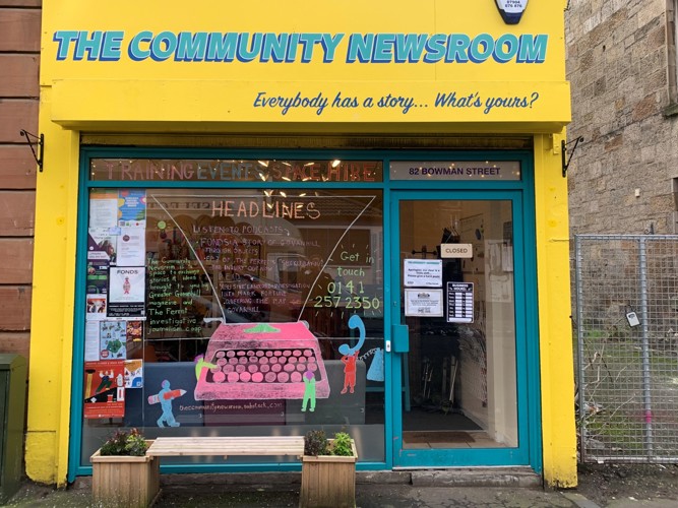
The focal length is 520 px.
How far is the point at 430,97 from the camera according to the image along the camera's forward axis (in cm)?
410

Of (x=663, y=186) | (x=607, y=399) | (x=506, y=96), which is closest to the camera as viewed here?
(x=506, y=96)

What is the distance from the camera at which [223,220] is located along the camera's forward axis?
4.53m

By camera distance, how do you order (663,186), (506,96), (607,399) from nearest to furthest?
(506,96), (607,399), (663,186)

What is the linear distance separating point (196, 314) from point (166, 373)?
0.56 m

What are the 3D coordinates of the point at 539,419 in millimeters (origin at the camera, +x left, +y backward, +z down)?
(-1652, -4368, 1366)

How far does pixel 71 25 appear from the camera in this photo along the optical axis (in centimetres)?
416

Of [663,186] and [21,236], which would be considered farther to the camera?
[663,186]

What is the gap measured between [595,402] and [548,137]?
97.8 inches

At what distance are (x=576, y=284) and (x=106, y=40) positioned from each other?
4.54 metres

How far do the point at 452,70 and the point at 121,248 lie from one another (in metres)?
3.16

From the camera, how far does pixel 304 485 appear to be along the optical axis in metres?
3.71

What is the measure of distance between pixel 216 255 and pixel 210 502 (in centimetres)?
197

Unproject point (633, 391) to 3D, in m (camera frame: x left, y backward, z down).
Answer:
(-2.64, -4.77, 1.23)

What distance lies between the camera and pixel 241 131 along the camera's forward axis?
14.2 ft

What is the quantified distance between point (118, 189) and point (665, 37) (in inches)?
382

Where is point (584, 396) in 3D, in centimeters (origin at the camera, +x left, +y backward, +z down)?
(-230, -496, 134)

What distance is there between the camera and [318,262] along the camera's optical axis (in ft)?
15.0

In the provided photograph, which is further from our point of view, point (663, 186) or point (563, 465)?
point (663, 186)

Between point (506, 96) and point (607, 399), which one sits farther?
point (607, 399)

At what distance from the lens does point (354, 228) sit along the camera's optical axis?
4.57m

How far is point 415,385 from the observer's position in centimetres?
458

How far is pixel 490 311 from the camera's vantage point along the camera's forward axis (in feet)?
15.4
